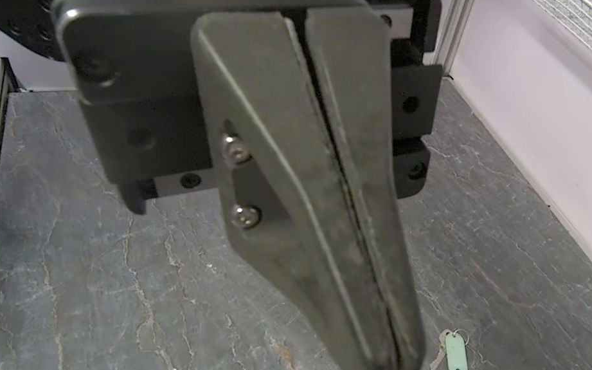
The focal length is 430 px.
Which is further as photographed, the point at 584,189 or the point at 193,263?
the point at 584,189

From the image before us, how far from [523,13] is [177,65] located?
0.740 metres

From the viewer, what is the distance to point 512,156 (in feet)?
2.316

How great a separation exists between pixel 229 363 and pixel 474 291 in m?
0.297

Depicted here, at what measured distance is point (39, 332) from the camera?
1.524ft

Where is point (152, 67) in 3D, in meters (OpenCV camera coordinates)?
(-0.032, -0.026, 0.116)

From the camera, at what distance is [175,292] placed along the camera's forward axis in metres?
0.497

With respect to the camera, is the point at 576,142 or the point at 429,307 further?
the point at 576,142

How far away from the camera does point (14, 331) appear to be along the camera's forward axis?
18.28 inches

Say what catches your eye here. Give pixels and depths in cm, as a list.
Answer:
- pale-tagged key [453, 353]: 45.2 cm

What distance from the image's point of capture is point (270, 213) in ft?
0.378

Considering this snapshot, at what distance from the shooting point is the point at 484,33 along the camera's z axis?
768 millimetres

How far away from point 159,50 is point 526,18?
73.9 centimetres

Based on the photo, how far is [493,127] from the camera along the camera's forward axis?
0.755 meters

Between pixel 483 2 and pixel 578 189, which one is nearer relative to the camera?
pixel 578 189

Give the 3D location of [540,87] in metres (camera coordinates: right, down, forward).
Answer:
(0.407, -0.154, 0.651)

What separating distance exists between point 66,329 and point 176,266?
0.350 ft

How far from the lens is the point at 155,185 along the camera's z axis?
0.446 feet
